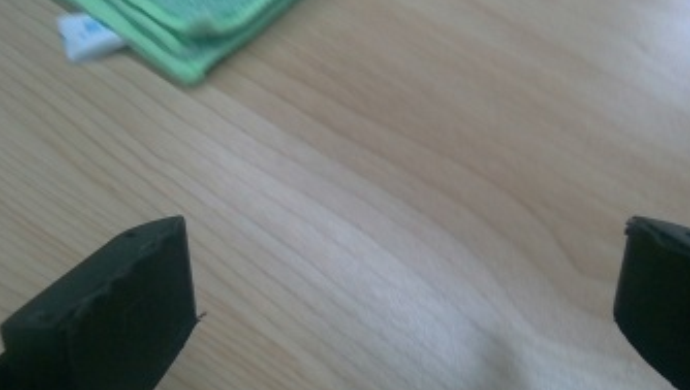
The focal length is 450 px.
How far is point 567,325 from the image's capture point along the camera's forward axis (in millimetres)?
131

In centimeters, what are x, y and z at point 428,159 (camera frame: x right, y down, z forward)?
(3.0, -1.2, 15.9)

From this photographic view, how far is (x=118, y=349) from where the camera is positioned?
6.6 centimetres

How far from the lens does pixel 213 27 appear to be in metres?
0.17

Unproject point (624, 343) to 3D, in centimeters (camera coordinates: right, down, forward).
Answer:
(8.4, 4.4, 12.9)

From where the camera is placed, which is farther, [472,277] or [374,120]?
[374,120]

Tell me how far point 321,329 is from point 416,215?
48mm

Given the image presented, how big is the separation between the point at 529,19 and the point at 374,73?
0.07m

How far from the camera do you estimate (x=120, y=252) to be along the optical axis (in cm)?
7.3

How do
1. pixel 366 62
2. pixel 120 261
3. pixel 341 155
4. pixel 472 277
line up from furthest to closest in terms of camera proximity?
pixel 366 62 > pixel 341 155 > pixel 472 277 > pixel 120 261

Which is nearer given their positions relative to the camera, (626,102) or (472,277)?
(472,277)

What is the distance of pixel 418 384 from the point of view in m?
0.12

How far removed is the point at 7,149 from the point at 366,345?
0.469 ft

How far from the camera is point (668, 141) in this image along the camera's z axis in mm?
162

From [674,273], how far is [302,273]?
9.7cm

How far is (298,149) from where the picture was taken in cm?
16.1

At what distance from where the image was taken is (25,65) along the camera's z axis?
181mm

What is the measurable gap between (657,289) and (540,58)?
0.13 meters

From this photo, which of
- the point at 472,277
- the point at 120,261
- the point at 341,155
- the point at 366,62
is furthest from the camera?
the point at 366,62

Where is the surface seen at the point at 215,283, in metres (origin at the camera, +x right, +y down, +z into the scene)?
(-0.039, 0.027, 0.139)

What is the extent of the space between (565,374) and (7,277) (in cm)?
17.0

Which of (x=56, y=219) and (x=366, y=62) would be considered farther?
(x=366, y=62)

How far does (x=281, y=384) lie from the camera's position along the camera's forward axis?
0.12m
